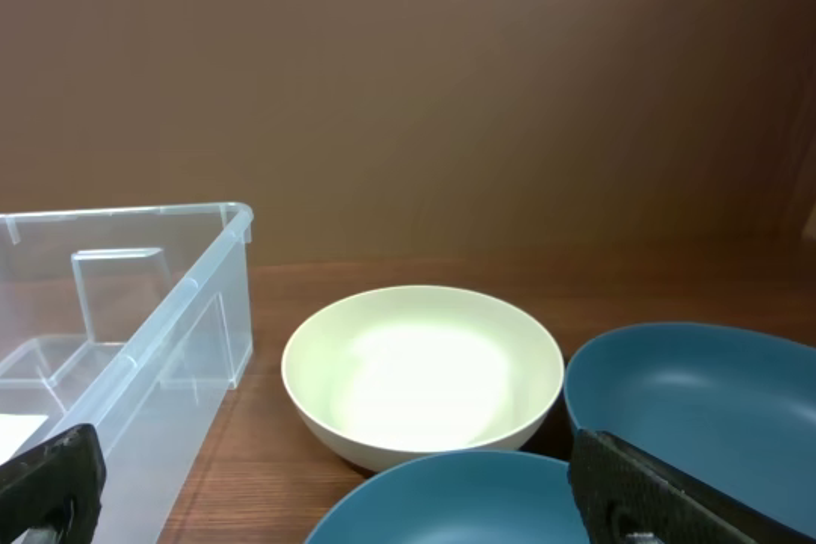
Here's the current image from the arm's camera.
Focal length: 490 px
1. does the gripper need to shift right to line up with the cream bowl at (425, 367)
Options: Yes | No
Yes
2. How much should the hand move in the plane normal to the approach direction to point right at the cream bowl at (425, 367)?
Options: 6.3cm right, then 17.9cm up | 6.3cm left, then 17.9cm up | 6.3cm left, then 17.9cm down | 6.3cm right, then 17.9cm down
6.3cm right, then 17.9cm down
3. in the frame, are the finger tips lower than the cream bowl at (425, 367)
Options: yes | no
yes
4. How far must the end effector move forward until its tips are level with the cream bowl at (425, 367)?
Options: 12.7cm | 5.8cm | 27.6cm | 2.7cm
27.6cm
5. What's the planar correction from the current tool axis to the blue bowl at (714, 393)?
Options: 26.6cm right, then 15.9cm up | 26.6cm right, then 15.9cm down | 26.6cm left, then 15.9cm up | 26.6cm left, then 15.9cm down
26.6cm right, then 15.9cm down
